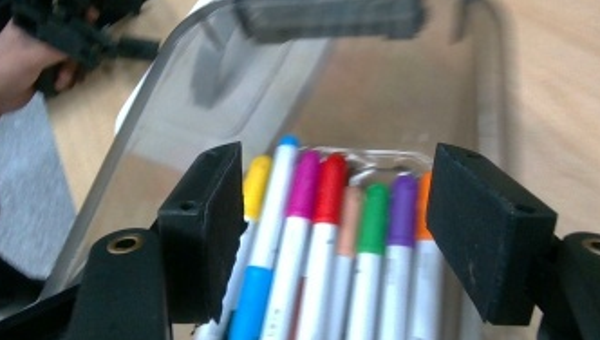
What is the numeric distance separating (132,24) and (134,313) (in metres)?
0.48

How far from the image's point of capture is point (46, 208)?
123.3 centimetres

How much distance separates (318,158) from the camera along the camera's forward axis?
0.26 metres

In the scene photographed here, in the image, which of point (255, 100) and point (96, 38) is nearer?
point (255, 100)

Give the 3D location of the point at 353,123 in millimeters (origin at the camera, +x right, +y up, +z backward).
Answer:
(41, 36, -302)

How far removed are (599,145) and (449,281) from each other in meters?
0.13

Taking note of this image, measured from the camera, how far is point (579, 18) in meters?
0.29

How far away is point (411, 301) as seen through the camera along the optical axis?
0.721 feet

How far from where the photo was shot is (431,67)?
20.6 cm

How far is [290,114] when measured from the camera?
1.055 feet

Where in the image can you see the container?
[349, 67]

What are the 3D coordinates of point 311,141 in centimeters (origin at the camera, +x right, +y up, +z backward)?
(0.9, 2.2, -30.5)

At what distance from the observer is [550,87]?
270mm

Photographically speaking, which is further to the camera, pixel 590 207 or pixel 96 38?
pixel 96 38

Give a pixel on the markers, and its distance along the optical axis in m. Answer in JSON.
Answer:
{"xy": [313, 239], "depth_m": 0.237}

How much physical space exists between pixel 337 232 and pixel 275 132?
10.8cm

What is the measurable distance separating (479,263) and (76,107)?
0.44 metres

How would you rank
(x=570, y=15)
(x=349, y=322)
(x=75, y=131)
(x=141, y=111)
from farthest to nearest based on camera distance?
(x=75, y=131) → (x=570, y=15) → (x=349, y=322) → (x=141, y=111)

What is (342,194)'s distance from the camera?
25.1 cm
